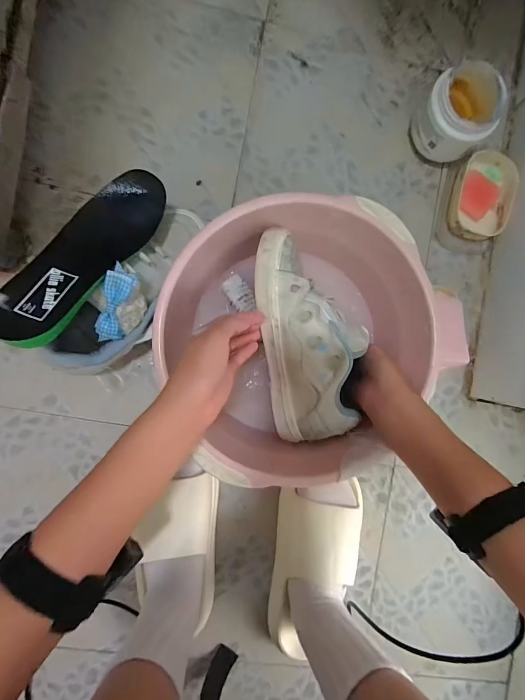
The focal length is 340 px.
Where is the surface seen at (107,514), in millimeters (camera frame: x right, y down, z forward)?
(-109, 116, 240)

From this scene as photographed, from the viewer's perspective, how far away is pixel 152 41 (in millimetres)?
477

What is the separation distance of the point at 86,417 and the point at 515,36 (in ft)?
2.75

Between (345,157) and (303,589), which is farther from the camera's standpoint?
(345,157)

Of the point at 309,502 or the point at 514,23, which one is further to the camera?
the point at 514,23

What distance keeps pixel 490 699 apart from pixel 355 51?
3.313 feet

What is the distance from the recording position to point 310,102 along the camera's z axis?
495 millimetres

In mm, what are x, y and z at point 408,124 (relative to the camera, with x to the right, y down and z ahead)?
(218, -337, 509)

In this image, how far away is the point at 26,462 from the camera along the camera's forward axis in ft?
1.47

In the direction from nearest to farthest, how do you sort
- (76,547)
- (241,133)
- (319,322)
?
(76,547) < (319,322) < (241,133)

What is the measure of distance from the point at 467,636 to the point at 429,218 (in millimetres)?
637

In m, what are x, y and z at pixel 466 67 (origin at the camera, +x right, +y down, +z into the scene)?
(0.272, -0.377, 0.456)

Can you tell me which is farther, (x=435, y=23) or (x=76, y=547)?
(x=435, y=23)

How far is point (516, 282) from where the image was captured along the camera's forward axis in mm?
464

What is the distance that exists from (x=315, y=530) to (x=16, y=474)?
39.3 cm

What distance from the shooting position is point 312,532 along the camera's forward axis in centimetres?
41.9

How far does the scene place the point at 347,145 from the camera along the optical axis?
50.3 cm

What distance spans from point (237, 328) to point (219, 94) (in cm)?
38.5

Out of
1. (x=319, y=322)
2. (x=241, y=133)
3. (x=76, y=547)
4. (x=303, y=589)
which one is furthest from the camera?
(x=241, y=133)

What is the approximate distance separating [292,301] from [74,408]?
1.056 feet

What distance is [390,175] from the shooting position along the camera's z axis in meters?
0.51

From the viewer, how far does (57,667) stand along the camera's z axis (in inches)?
18.10

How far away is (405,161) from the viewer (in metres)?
0.52
